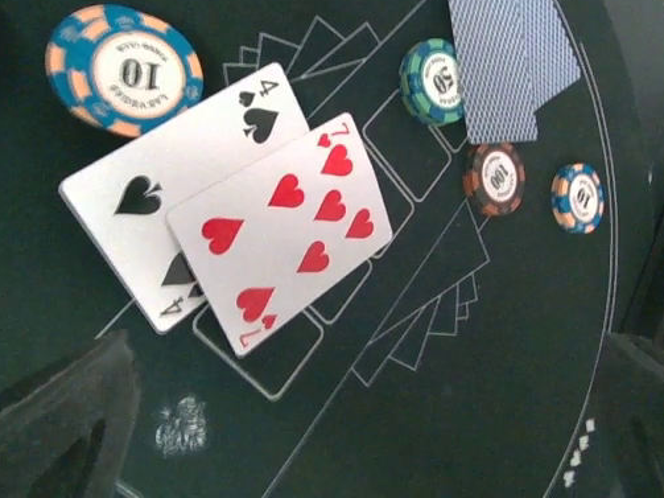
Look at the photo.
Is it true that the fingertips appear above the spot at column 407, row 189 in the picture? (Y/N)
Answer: N
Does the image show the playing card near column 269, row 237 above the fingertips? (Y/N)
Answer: Y
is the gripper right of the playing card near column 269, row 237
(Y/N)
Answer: Y
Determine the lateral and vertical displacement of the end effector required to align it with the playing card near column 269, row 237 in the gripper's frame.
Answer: left by 0.034 m and down by 0.030 m
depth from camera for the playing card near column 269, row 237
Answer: 0.191 m
